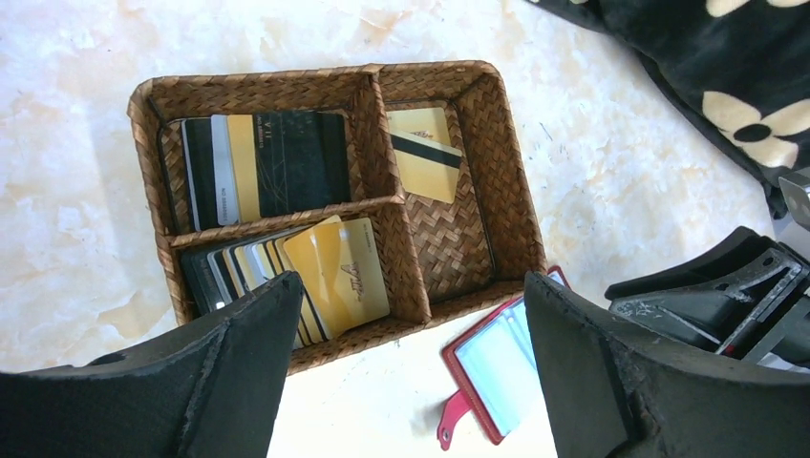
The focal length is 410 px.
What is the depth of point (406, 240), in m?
0.29
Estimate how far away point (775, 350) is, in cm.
30.5
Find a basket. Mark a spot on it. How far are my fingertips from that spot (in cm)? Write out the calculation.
Where the fingertips would meet: at (411, 282), depth: about 14.9 cm
Basket: at (459, 248), depth: about 39.2 cm
Forward = object depth - fingertip depth = 39.2 - 14.9 = 24.3 cm
Right of the fingertips: about 4.6 cm
Down from the fingertips: about -0.1 cm
Distance = sqrt(forward^2 + right^2 + down^2) = sqrt(24.3^2 + 4.6^2 + (-0.1)^2) = 24.7 cm
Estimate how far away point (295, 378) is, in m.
0.33
